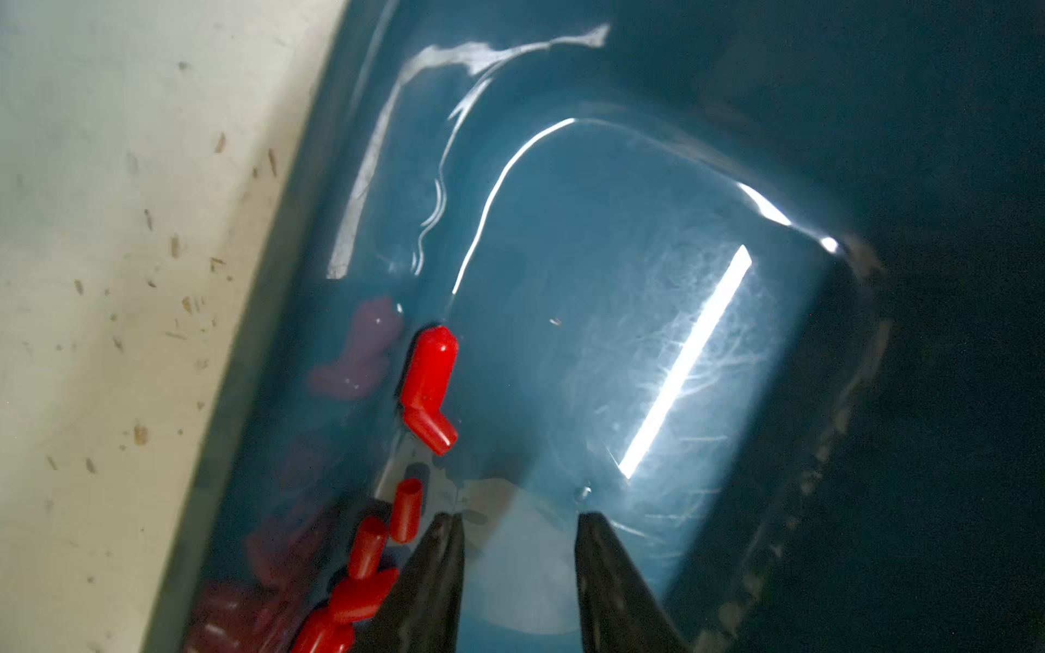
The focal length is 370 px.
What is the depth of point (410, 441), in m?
0.12
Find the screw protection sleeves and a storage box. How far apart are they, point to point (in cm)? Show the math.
Screw protection sleeves: at (429, 368), depth ≈ 10.9 cm
Storage box: at (622, 272), depth ≈ 11.0 cm
Offset in the image plane ≈ 6.4 cm
Depth offset = 11.0 − 10.9 = 0.1 cm
Total distance = √(offset in the image plane² + depth offset²) = √(6.4² + 0.1²) = 6.4 cm
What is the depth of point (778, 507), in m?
0.12
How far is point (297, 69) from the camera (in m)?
0.10
